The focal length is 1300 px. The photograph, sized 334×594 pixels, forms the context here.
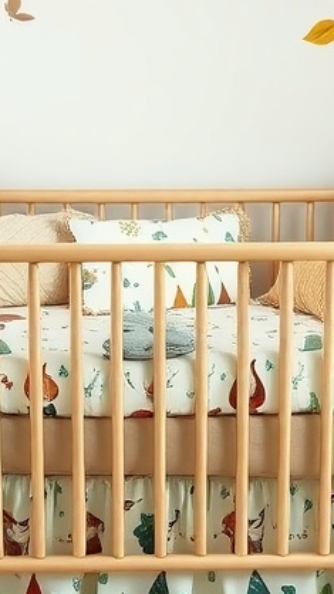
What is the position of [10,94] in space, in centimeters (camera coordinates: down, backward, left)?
(-47, -301, 36)

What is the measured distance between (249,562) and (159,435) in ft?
0.97

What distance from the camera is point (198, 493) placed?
2.41 m

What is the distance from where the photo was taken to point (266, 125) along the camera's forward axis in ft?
10.0

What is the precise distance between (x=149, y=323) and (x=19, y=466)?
1.21ft

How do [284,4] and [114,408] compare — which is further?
[284,4]

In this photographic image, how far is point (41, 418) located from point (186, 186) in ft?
2.92

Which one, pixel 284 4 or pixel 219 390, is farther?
pixel 284 4

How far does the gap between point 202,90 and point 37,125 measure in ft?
1.30

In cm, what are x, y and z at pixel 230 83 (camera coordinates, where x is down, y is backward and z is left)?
(-50, -302, -15)

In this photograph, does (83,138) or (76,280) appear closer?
(76,280)

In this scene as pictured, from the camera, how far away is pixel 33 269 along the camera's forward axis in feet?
7.45

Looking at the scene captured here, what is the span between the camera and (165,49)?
3.00 meters

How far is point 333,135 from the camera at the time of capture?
3060 mm

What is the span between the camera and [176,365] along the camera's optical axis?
7.93 feet

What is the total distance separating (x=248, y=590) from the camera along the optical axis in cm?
248

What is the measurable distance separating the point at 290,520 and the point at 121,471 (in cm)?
35

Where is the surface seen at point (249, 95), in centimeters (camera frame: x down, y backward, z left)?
(-47, -303, -19)

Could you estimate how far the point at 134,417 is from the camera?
2417 millimetres

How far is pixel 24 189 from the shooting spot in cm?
302

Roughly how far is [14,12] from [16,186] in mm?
407
